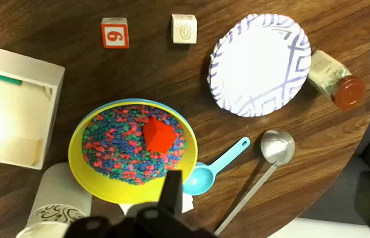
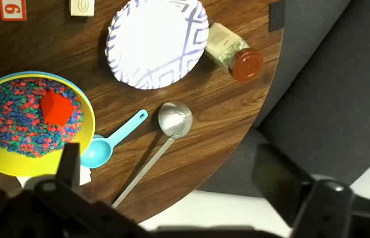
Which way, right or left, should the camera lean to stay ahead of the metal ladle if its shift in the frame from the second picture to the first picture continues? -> right
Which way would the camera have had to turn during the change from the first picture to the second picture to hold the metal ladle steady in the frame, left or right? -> left
